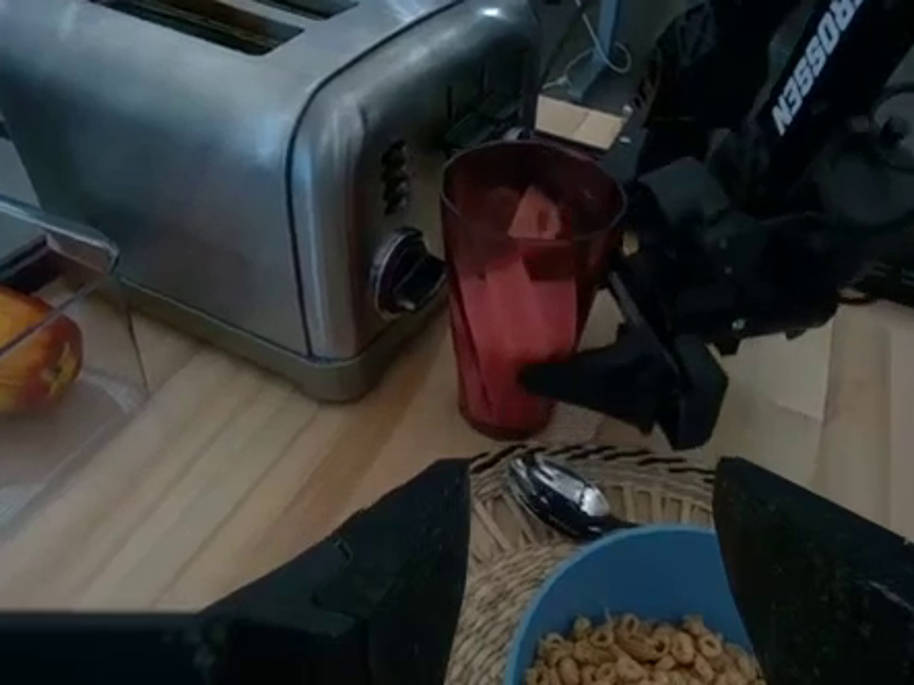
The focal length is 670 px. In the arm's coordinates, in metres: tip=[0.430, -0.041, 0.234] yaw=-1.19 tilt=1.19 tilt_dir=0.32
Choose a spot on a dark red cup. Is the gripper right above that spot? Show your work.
Dark red cup: at (531, 197)
Where the gripper would land: below the image
Offset right in the image ≈ -0.005 m
Offset up in the image ≈ 0.257 m
Image right, in the arm's axes = (cos(yaw), sin(yaw)) = (cos(-1.19), sin(-1.19)) = (0.372, -0.928)
Image up, in the arm's axes = (-sin(yaw), cos(yaw)) = (0.928, 0.372)
Move = offset right × image right + offset up × image up = -0.005 × (0.372, -0.928) + 0.257 × (0.928, 0.372) = (0.237, 0.100) m
Goal = tip + move = (0.430, -0.041) + (0.237, 0.100) = (0.667, 0.059) m
Length of the move = √(0.237² + 0.100²) = 0.257 m
Lined up (within 0.02 m)? 0.257 ≥ 0.02, so no
